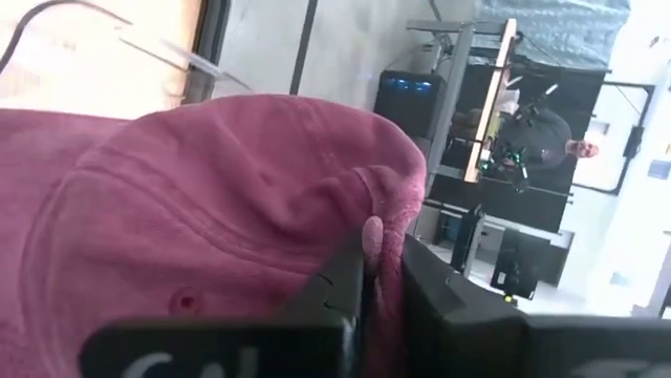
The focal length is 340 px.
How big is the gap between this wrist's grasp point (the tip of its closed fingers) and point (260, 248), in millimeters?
39

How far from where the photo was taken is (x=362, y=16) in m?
2.263

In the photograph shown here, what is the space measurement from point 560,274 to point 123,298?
416.8 cm

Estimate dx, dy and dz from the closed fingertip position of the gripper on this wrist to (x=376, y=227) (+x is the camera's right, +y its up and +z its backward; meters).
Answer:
(0.001, 0.008, 0.016)

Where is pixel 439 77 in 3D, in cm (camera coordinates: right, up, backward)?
(82.3, 88.5, -270.0)

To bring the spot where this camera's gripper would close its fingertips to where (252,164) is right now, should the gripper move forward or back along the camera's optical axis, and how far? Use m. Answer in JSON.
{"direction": "forward", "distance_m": 0.023}

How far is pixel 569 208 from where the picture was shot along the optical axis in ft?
11.049

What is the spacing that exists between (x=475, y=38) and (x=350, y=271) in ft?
10.988

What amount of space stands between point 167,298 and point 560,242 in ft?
13.364

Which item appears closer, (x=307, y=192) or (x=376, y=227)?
(x=376, y=227)

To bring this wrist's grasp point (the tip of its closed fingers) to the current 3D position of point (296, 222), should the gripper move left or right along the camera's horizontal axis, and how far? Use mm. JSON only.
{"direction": "left", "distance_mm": 24}

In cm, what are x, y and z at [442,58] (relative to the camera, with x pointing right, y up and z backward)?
(95.5, 116.4, -303.7)

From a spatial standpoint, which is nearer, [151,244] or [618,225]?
[151,244]

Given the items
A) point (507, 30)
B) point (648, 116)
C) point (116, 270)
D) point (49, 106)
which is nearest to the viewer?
point (116, 270)

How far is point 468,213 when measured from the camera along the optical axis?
3203mm

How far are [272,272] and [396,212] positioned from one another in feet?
0.157

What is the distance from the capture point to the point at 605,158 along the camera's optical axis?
3216 millimetres

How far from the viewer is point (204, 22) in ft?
1.123

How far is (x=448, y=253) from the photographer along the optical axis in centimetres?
357.9

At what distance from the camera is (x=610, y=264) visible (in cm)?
328.1

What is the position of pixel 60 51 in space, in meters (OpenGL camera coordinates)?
(-0.201, 0.100, -0.248)

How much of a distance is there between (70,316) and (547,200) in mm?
3816

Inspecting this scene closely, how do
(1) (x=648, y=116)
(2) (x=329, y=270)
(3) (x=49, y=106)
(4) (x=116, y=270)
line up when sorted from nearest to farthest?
(2) (x=329, y=270) → (4) (x=116, y=270) → (3) (x=49, y=106) → (1) (x=648, y=116)

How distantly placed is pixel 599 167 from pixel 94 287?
406.6cm

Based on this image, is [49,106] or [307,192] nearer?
[307,192]

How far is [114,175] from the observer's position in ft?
0.409

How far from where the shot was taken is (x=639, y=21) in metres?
3.155
